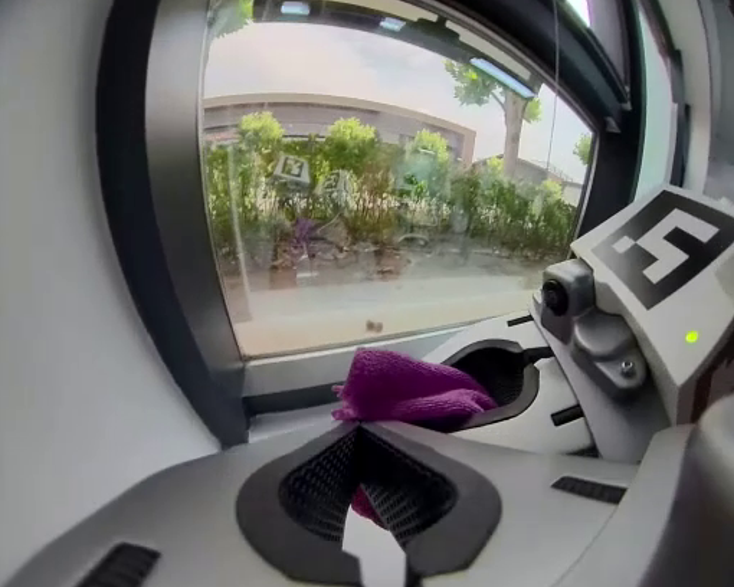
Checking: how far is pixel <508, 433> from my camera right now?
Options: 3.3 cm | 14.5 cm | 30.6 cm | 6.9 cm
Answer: 6.9 cm
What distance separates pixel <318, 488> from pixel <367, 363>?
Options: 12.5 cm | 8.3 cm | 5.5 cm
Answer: 5.5 cm
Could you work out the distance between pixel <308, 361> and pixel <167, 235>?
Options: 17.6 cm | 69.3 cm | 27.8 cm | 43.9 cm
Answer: 27.8 cm
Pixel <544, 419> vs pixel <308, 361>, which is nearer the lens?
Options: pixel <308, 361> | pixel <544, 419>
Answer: pixel <544, 419>
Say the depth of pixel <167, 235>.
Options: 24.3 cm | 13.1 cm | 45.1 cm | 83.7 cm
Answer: 13.1 cm
